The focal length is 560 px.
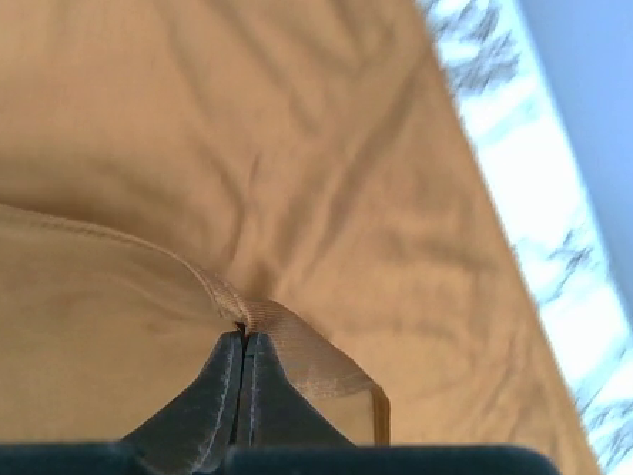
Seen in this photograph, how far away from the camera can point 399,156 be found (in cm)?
28.0

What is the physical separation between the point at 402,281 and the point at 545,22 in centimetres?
14.8

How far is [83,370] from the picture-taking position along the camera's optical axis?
239 millimetres

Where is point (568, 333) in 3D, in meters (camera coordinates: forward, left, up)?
(0.328, -0.143, -0.055)

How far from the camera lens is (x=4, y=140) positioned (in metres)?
0.223

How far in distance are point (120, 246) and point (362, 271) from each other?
0.118 meters

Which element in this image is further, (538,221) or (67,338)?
(538,221)

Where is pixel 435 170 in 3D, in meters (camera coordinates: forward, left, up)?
(0.287, -0.059, 0.033)

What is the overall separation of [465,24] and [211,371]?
23.3 cm

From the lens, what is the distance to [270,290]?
26.8cm

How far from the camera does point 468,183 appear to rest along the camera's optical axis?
29.4cm

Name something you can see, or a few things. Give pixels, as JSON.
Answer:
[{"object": "cloth", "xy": [292, 345]}]

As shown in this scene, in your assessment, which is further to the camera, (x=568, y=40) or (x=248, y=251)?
(x=568, y=40)

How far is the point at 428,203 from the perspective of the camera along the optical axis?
288 millimetres

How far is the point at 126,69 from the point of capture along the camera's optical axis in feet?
0.772

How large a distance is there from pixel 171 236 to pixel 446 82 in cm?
15.2

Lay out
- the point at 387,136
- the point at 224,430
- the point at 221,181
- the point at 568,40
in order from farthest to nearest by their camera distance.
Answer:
1. the point at 568,40
2. the point at 387,136
3. the point at 221,181
4. the point at 224,430

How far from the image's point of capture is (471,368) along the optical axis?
31.0 centimetres
